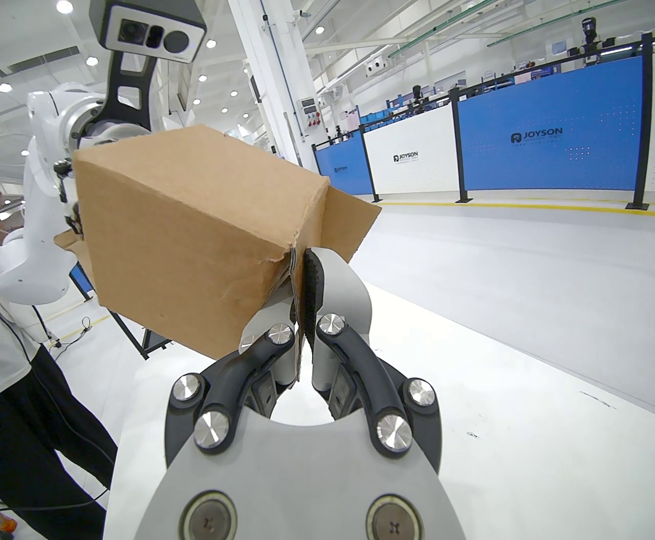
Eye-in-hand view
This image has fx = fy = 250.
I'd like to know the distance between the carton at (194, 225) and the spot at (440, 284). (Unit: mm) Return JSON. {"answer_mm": 1873}
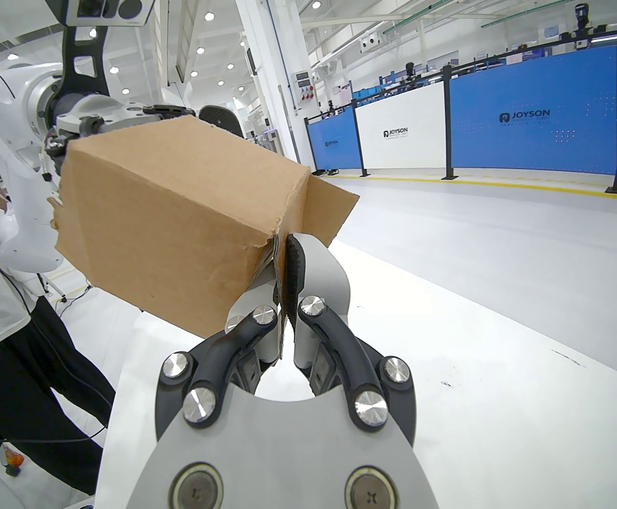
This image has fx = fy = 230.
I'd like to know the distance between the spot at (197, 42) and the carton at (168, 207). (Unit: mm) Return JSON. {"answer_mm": 6506}
